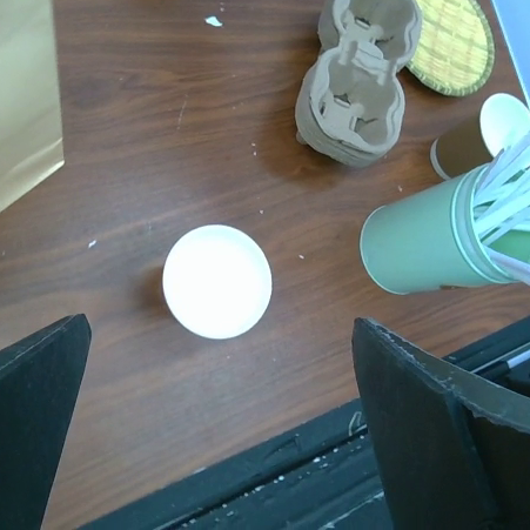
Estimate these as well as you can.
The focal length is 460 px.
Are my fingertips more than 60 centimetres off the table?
No.
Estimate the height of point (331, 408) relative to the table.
It's 0.0 centimetres up.
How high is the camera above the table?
The camera is at 43.3 centimetres.
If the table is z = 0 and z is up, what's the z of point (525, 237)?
Its height is 13.1 centimetres.
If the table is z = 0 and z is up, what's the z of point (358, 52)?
Its height is 7.5 centimetres.
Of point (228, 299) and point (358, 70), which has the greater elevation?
It's point (228, 299).
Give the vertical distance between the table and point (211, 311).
Its height is 9.3 centimetres.
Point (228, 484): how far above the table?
Its height is 0.0 centimetres.
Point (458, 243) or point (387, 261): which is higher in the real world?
It's point (458, 243).
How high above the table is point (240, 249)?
Its height is 9.4 centimetres.
